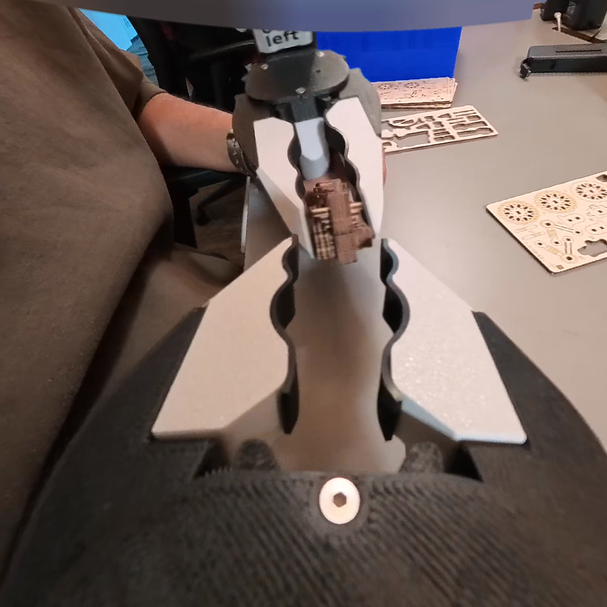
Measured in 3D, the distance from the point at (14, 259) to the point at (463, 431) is 18.1 centimeters.
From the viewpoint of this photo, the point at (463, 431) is 6.3 centimeters away.
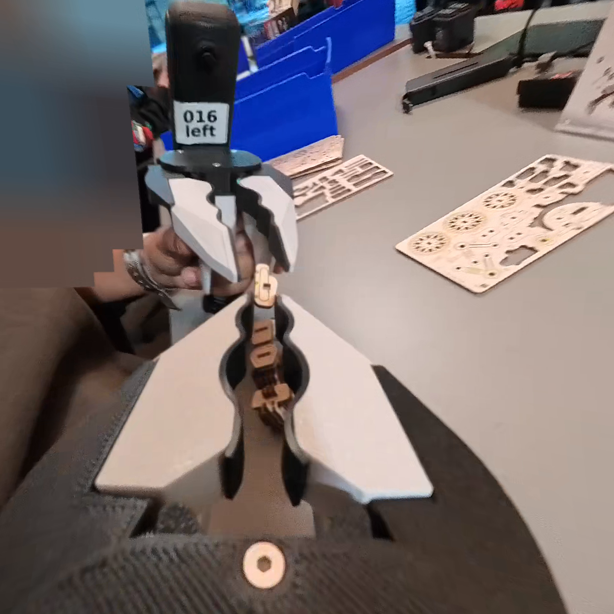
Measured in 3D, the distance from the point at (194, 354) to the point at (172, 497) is 4.2 centimeters.
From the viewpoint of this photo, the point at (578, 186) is 30.8 centimeters away.
